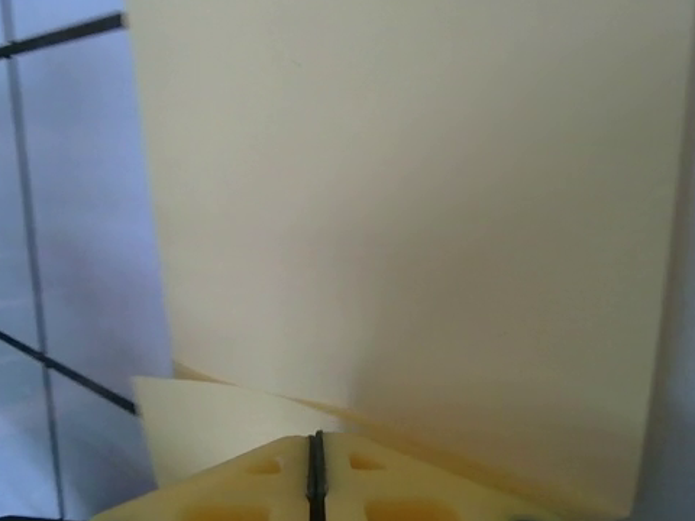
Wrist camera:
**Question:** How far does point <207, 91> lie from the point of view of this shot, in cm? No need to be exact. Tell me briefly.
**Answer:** Point <207, 91> has a depth from the camera of 11 cm.

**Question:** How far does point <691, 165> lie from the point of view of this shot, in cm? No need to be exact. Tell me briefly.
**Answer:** Point <691, 165> has a depth from the camera of 7 cm.

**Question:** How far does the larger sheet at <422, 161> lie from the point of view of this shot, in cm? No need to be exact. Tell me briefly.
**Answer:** The larger sheet at <422, 161> has a depth from the camera of 9 cm.

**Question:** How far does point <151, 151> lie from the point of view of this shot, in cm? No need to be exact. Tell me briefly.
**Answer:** Point <151, 151> has a depth from the camera of 13 cm.

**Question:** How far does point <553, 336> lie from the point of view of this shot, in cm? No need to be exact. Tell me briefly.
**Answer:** Point <553, 336> has a depth from the camera of 8 cm.

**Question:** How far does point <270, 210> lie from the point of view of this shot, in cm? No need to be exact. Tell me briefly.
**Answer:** Point <270, 210> has a depth from the camera of 11 cm.

